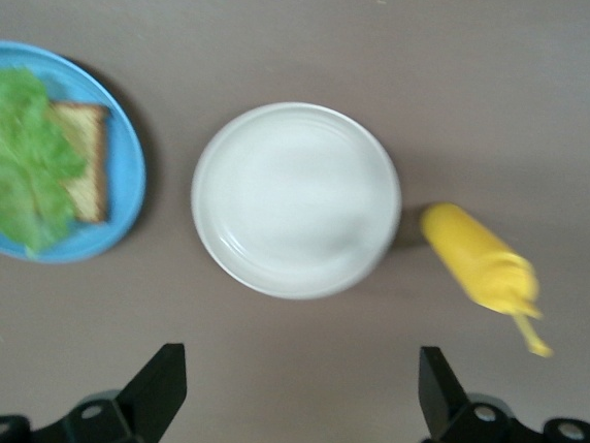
> What is the projected distance from the fingertips to the yellow bottle along the approach direction in inches?
5.1 inches
> How far would my fingertips travel in a straight line to get to the blue plate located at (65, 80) in inches?
13.1 inches
> In the robot's wrist image, does the tool tip move up or down to aim at the lettuce leaf?
Up
> The distance from the gripper fingertips to the bread slice is what in inches?
12.6 inches
> Distance from the jaw tips to the lettuce leaf along the approach axis in inches?
7.7 inches
> The yellow bottle, left or right of the fingertips, and how much in inches?
Right: 5.2 inches
